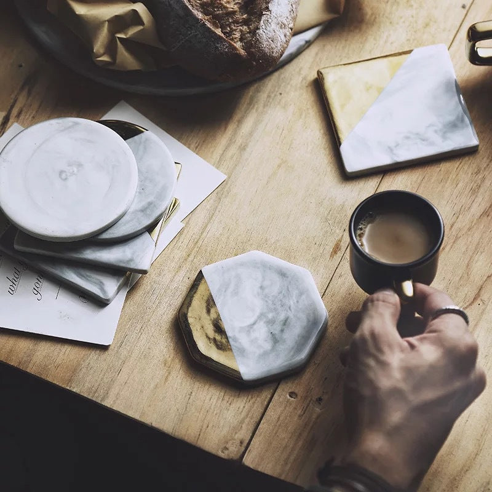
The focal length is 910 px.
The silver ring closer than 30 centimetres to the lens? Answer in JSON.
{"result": false}

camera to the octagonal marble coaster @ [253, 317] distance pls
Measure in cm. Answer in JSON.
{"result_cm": 60.7}

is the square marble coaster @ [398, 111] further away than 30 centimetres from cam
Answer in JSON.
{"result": true}

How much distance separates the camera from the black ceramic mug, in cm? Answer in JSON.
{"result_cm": 54.1}

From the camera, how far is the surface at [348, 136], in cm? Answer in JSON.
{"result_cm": 65.3}

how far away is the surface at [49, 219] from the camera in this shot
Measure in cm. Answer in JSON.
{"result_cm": 60.0}

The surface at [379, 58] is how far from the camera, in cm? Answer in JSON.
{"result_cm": 67.5}

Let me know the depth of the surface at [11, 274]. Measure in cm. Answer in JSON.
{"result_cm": 62.2}

